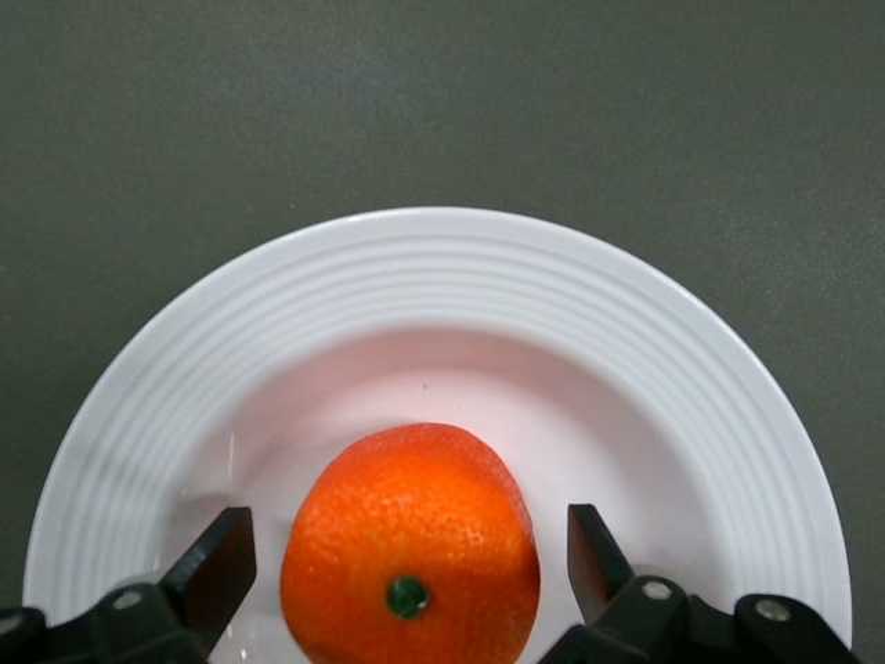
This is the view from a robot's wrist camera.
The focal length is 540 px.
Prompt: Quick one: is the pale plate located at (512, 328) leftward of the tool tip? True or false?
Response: false

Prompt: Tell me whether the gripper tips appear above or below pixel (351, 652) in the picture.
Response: above

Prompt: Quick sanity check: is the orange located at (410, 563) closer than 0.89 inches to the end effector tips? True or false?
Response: false

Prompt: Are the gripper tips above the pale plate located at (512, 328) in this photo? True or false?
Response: false

